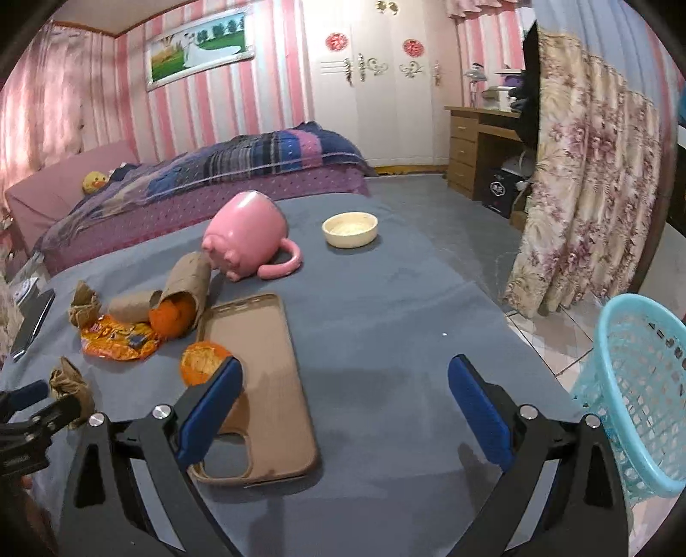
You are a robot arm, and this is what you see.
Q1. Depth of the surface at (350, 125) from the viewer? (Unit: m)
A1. I'd say 2.148 m.

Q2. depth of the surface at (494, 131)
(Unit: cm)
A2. 133.6 cm or so.

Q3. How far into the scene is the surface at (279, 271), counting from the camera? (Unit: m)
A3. The surface at (279, 271) sits about 0.248 m away.

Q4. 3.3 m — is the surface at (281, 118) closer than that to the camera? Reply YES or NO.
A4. YES.

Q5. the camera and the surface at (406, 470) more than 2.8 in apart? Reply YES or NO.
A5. YES.

